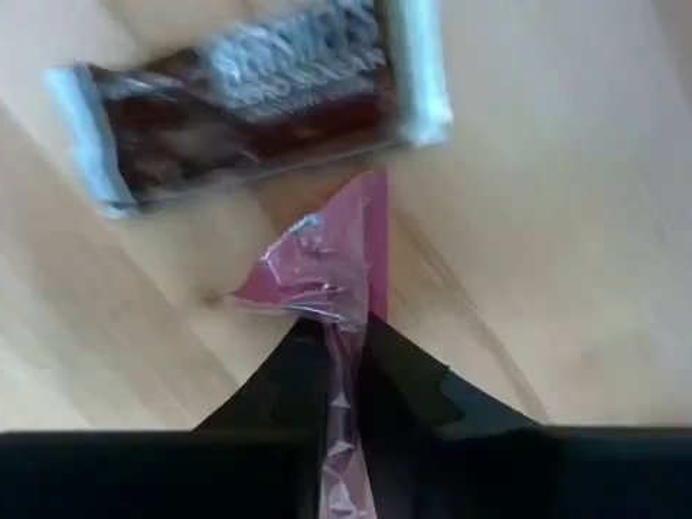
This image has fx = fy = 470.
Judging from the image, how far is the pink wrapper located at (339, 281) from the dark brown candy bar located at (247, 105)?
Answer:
0.040 metres
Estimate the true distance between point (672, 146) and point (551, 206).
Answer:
0.024 metres
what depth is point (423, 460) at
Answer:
0.064 metres
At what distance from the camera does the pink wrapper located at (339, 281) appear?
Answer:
0.100 metres
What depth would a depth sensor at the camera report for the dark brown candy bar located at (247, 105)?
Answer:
0.087 metres
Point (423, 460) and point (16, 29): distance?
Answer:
0.106 metres
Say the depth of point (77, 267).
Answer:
0.104 metres
